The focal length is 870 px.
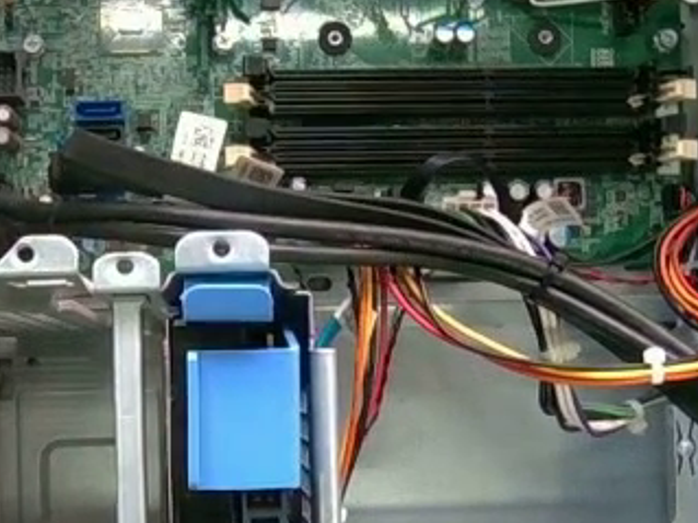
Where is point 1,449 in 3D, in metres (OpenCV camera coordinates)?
(-0.123, 0.066, 0.290)

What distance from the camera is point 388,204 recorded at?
250 mm

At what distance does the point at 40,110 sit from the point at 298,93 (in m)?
0.089

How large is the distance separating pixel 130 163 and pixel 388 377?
0.133 m

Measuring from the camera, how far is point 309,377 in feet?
0.559

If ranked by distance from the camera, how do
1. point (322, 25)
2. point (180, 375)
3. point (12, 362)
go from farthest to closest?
point (322, 25) > point (12, 362) > point (180, 375)

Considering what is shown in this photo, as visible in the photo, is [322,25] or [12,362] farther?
[322,25]

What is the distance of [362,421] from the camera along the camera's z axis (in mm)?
248

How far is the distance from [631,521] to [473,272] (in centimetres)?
14.1

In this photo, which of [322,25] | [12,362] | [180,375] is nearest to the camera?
[180,375]

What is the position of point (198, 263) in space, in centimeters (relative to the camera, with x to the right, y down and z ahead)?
(-2.8, 0.0, 15.7)

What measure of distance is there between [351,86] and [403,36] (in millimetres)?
28

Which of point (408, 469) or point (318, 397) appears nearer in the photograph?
point (318, 397)

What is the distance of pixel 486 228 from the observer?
0.280m

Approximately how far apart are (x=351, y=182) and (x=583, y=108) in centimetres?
8.5

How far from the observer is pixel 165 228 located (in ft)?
0.755

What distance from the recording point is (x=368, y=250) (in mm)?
240

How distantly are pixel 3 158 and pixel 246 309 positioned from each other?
0.571 ft

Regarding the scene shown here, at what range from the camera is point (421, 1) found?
1.061ft

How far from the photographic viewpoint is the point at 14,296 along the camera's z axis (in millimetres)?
173

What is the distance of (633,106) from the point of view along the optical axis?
0.324 metres

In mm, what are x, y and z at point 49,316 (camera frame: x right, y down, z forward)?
(-78, 14, 219)
